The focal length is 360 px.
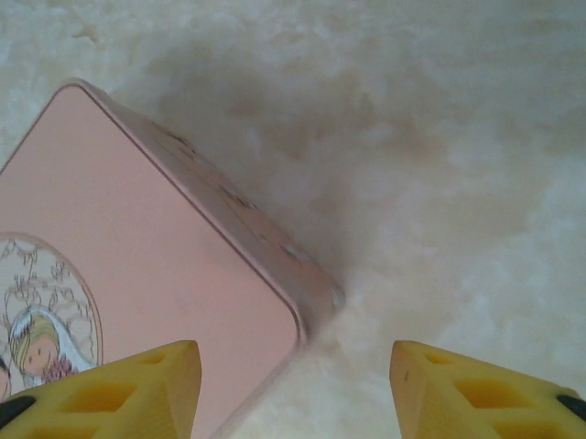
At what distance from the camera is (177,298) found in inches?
5.91

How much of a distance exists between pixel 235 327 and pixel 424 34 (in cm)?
19.6

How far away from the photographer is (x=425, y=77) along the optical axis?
209 millimetres

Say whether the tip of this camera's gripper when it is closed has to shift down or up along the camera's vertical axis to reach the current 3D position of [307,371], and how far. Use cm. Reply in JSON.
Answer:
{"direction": "down", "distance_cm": 5.4}

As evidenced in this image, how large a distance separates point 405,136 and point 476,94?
1.74 inches

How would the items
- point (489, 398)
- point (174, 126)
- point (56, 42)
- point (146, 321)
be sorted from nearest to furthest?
point (489, 398)
point (146, 321)
point (174, 126)
point (56, 42)

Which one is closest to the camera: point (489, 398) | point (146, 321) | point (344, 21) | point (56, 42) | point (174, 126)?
point (489, 398)

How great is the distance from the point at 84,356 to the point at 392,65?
0.226 m

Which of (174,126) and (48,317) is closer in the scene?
(48,317)

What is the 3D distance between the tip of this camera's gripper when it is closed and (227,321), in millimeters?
56

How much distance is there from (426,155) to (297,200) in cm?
8.1

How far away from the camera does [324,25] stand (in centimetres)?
23.1

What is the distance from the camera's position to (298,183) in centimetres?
22.8

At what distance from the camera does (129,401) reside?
6.3 cm

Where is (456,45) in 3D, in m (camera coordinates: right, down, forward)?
(0.094, -0.103, 0.205)

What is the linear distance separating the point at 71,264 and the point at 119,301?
0.033 m

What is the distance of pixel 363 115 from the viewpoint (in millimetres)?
219

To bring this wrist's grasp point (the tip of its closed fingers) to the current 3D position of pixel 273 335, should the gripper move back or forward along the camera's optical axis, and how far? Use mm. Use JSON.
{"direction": "forward", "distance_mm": 42}

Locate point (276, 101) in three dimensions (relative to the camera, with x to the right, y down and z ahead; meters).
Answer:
(-0.011, -0.080, 0.237)

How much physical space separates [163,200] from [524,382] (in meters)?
0.139

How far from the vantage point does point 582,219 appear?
0.180 meters

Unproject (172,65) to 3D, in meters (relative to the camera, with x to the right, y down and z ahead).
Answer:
(-0.089, -0.117, 0.265)

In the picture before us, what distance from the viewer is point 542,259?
0.184 m

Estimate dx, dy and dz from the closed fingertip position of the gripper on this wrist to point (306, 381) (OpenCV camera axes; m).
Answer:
(0.007, 0.060, 0.123)

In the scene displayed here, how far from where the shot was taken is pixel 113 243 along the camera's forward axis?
0.163 meters

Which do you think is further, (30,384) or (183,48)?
(183,48)

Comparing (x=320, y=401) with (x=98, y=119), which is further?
(x=320, y=401)
